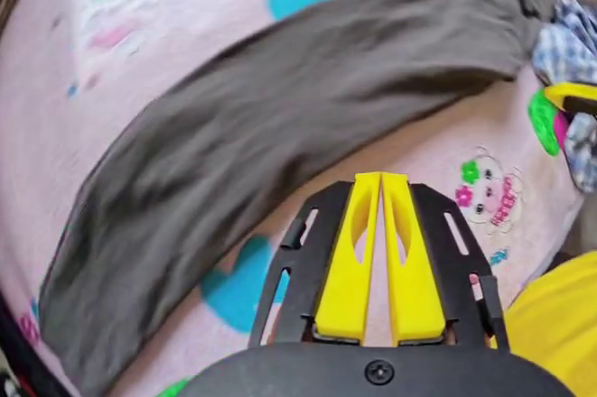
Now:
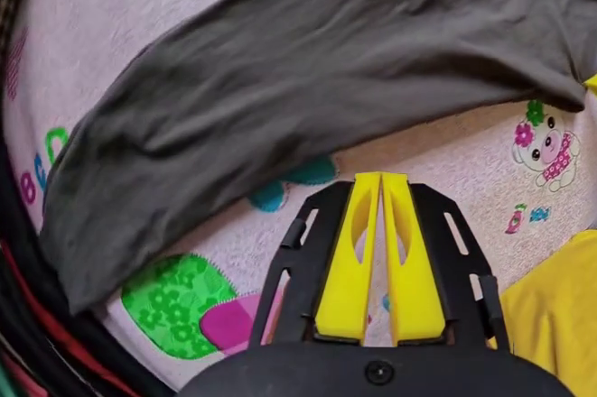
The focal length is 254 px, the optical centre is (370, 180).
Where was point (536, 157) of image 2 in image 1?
[480, 211]
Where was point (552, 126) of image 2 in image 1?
[489, 177]
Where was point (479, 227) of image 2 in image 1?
hidden
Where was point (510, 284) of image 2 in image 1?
hidden
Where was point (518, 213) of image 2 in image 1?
hidden
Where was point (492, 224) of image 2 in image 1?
hidden
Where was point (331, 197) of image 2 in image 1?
on the gripper
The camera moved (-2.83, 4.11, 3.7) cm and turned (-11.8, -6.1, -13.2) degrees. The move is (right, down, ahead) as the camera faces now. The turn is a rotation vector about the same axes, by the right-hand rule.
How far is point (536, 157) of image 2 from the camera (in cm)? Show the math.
Same point in image 1: (480, 211)
Lens distortion: too large to triangulate
Estimated depth ≈ 27.8 cm
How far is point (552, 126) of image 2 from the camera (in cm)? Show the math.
Same point in image 1: (489, 177)
Lens distortion: too large to triangulate
Estimated depth ≈ 27.8 cm
